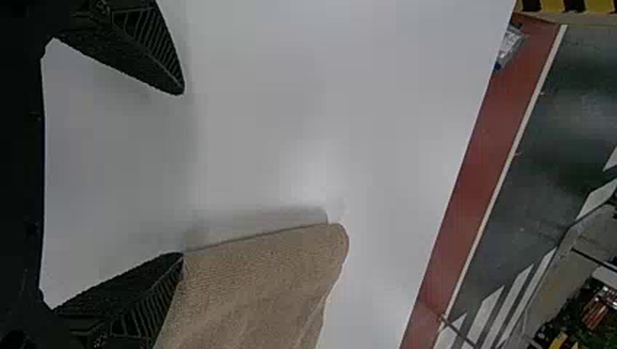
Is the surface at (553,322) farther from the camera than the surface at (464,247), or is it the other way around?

surface at (553,322)

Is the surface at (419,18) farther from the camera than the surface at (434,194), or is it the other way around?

surface at (434,194)

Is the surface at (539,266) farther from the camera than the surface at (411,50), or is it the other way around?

surface at (539,266)

